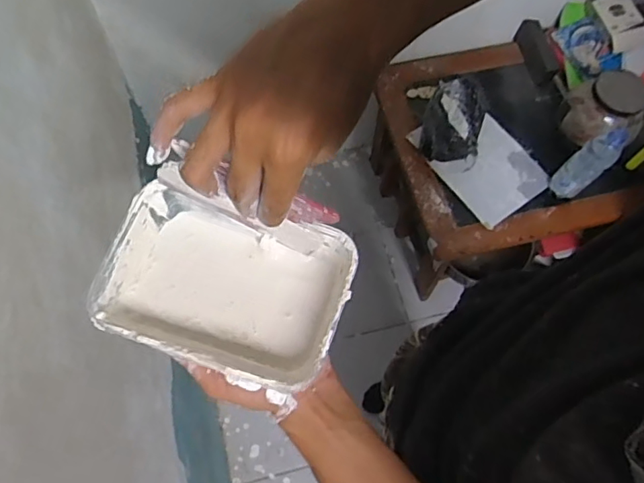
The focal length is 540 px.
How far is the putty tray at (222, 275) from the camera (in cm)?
40.0
